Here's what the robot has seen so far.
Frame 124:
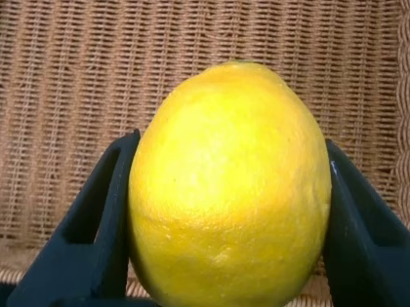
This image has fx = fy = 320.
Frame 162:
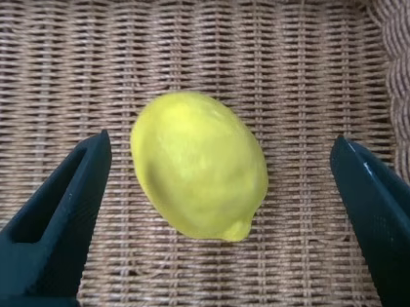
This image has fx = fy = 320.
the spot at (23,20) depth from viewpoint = 216 millimeters
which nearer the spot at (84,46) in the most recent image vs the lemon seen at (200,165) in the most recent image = the lemon seen at (200,165) in the most recent image
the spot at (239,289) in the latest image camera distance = 195 millimeters
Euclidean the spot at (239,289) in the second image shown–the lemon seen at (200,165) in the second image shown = 97 millimeters
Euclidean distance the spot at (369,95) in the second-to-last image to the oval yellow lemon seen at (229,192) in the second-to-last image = 249 millimeters
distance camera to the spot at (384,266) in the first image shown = 81 millimeters
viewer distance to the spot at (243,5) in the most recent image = 228 millimeters
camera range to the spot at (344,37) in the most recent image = 227 millimeters
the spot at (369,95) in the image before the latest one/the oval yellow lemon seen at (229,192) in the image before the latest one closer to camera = the oval yellow lemon seen at (229,192) in the image before the latest one
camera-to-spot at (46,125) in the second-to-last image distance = 269 millimeters
